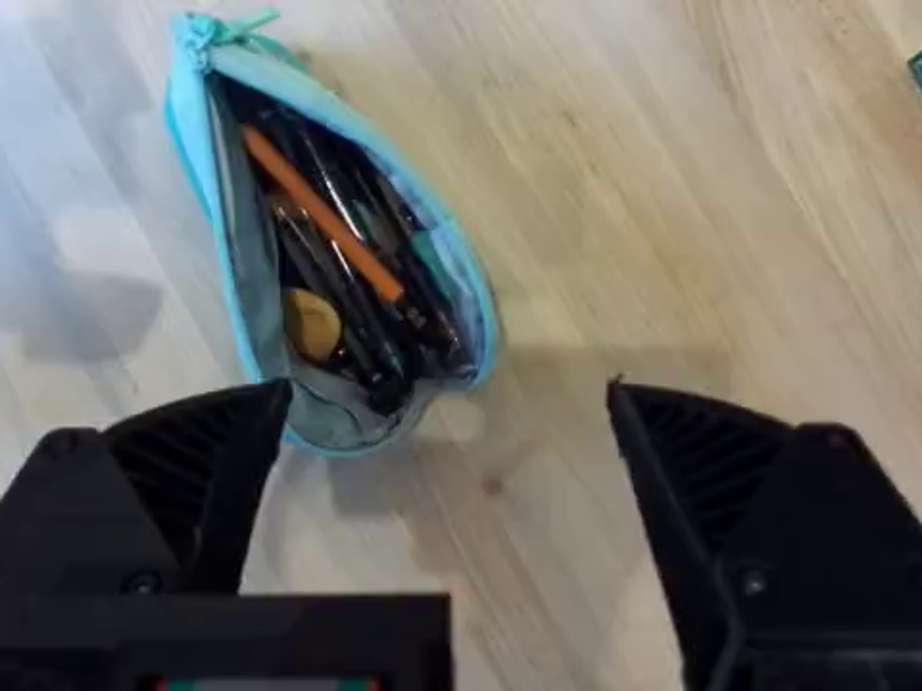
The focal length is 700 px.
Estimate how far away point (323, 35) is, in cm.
39.2
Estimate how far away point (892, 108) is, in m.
0.383
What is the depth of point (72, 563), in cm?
11.1
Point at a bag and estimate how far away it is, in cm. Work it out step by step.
Pixel: (339, 428)
Edges: (218, 250), (425, 187)
Apparent span = √((425 - 218)² + (250 - 187)²) = 216 px
Physical span ≈ 9.1 cm
Depth = focal length · physical span / apparent span = 700 · 9.1 / 216 = 29.5 cm
